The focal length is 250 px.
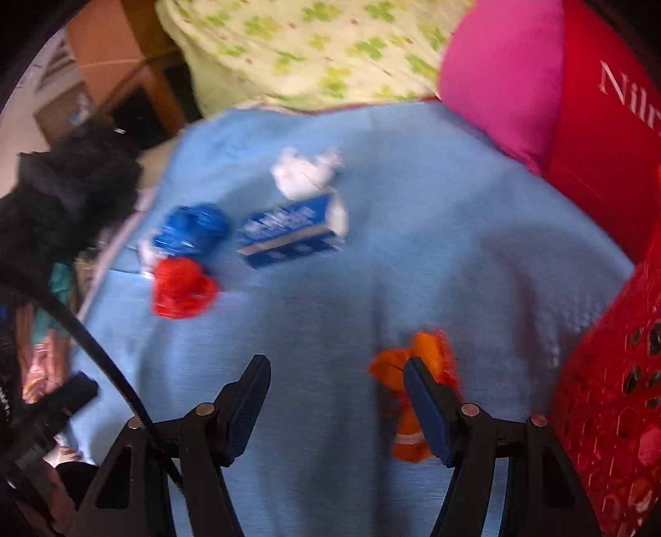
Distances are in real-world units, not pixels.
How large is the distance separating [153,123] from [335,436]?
113.7 cm

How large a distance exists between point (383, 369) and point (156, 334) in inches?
9.08

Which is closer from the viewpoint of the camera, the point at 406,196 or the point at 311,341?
the point at 311,341

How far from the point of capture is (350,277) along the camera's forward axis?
7.38 inches

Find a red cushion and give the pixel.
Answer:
(598,144)

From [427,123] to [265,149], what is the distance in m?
0.30

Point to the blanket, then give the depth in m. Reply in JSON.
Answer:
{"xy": [413, 269], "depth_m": 0.178}

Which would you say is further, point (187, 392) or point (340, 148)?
point (340, 148)

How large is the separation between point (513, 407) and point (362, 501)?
10.1cm

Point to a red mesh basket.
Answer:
[611,392]

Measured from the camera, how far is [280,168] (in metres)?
0.25

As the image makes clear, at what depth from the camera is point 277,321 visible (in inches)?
7.22

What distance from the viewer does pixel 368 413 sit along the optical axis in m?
0.13

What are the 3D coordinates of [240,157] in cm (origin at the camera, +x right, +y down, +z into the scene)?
(-19.0, -26.6, 43.0)

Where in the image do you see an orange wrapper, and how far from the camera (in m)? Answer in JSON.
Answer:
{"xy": [429, 351], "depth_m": 0.124}

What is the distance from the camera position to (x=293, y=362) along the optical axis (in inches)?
6.34

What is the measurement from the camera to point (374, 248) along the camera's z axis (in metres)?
0.20

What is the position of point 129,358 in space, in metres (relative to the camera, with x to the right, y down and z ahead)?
(-0.230, 0.076, 0.205)

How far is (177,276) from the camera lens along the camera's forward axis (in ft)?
0.71

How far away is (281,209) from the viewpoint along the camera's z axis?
19.5 cm

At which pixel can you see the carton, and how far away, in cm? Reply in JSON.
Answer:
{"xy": [288, 231], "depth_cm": 18.6}

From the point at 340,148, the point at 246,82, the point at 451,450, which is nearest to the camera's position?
the point at 451,450
